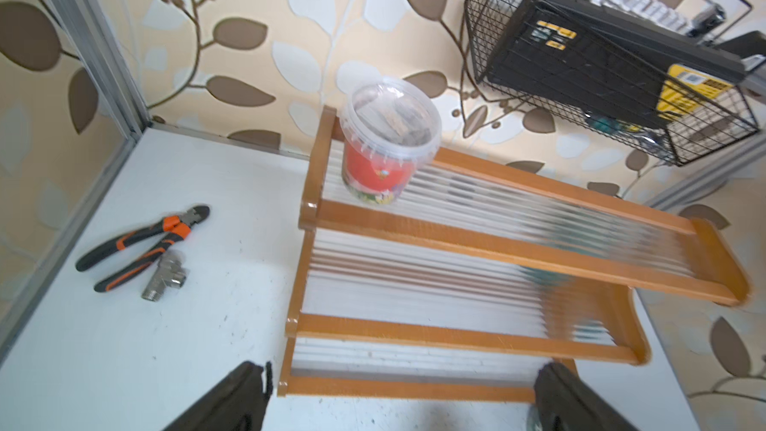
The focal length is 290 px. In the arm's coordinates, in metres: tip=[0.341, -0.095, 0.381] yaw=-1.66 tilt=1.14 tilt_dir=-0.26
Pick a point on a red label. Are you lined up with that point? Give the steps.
Red label: pixel (375, 169)
Going straight down, the gripper lands at: (304, 425)
Gap right in the image ≈ -0.007 m (as if seen from straight overhead; perspective puts the point's pixel right of the landing spot)
Gap up in the image ≈ 0.121 m
Image right, in the arm's axes = (cos(yaw), sin(yaw)) = (cos(-1.66), sin(-1.66)) = (-0.089, -0.996)
Image up, in the arm's axes = (-sin(yaw), cos(yaw)) = (0.996, -0.089)
Move = gap right × image right + gap up × image up = -0.007 × (-0.089, -0.996) + 0.121 × (0.996, -0.089) = (0.121, -0.004) m
Goal = tip + move = (0.341, -0.095) + (0.121, -0.004) = (0.462, -0.099) m
Length of the move = √(0.121² + (-0.004)²) = 0.121 m
Lined up (within 0.02 m)? 0.121 ≥ 0.02, so no
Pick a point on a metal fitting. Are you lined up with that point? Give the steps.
Metal fitting: pixel (167, 275)
Going straight down, the gripper lands at: (304, 425)
Gap right in the image ≈ -0.215 m
Gap up in the image ≈ 0.153 m
Image right, in the arm's axes = (cos(yaw), sin(yaw)) = (cos(-1.66), sin(-1.66)) = (-0.089, -0.996)
Image up, in the arm's axes = (-sin(yaw), cos(yaw)) = (0.996, -0.089)
Move = gap right × image right + gap up × image up = -0.215 × (-0.089, -0.996) + 0.153 × (0.996, -0.089) = (0.172, 0.201) m
Goal = tip + move = (0.341, -0.095) + (0.172, 0.201) = (0.513, 0.106) m
Length of the move = √(0.172² + 0.201²) = 0.265 m
Lined up (within 0.02 m)? 0.265 ≥ 0.02, so no
